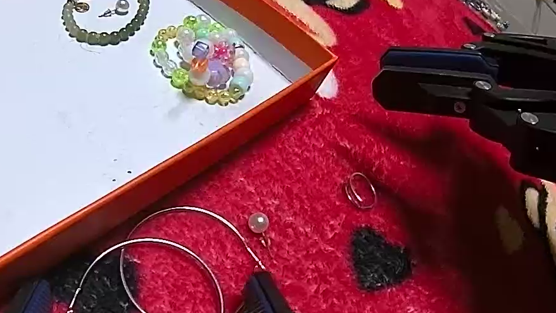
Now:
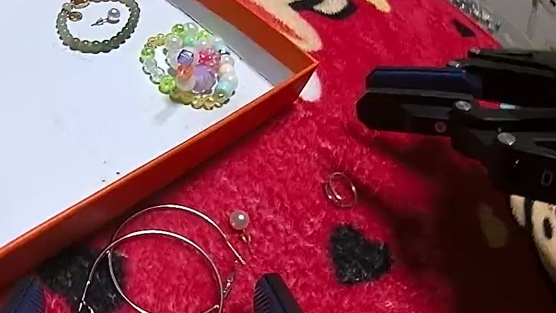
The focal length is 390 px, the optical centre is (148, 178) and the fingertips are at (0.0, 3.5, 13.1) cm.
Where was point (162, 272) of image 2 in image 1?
[178, 279]
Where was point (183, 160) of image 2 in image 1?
[199, 160]
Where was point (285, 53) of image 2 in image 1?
[302, 47]
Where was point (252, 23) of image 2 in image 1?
[267, 15]
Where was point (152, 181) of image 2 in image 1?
[166, 182]
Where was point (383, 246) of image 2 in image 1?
[404, 250]
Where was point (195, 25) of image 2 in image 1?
[208, 17]
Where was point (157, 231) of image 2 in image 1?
[172, 235]
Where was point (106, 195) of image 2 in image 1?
[117, 197]
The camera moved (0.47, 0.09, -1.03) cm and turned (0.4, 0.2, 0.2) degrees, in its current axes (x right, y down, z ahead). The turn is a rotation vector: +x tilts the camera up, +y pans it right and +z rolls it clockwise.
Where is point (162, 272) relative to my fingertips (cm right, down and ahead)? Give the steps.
Match in image 1: (178, 279)
Lens distortion: small
With the camera's turn undone = (178, 279) rotated by (-0.4, -0.2, -0.2) degrees = (177, 282)
Parallax in x = 177 − 162 = 15 px
Pixels from centre = 177 − 148 = 29 px
Depth = (focal length × move right − pixels from centre × move ahead) ÷ parallax = (390 × 0.47 − 29 × (-1.03)) ÷ 15 = (183.3 − (-29.87)) ÷ 15 = 213.17 ÷ 15 = 14.2 cm
Right of the camera = (x − centre x) × depth ÷ focal length = (162 − 148) × 14.2 ÷ 390 = 0.5 cm
Down from the camera = (y − centre y) × depth ÷ focal length = (272 − 178) × 14.2 ÷ 390 = 3.4 cm
Offset = (right, down, depth) − fingertips = (0.5, 3.4, 14.2) − (0.0, 3.5, 13.1) = (0.5, -0.1, 1.1) cm
Between the fingers? maybe
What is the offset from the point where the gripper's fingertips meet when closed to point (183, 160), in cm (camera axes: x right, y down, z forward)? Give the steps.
Match in image 1: (199, 160)
Lens distortion: small
With the camera's turn undone = (199, 160) rotated by (-0.4, -0.2, -0.2) degrees = (198, 163)
Parallax in x = 198 − 183 = 15 px
Pixels from centre = 198 − 148 = 50 px
Depth = (focal length × move right − pixels from centre × move ahead) ÷ parallax = (390 × 0.47 − 50 × (-1.03)) ÷ 15 = (183.3 − (-51.5)) ÷ 15 = 234.8 ÷ 15 = 15.7 cm
Right of the camera = (x − centre x) × depth ÷ focal length = (183 − 148) × 15.7 ÷ 390 = 1.4 cm
Down from the camera = (y − centre y) × depth ÷ focal length = (160 − 178) × 15.7 ÷ 390 = -0.7 cm
Offset = (right, down, depth) − fingertips = (1.4, -0.7, 15.7) − (0.0, 3.5, 13.1) = (1.4, -4.2, 2.6) cm
Between the fingers? no
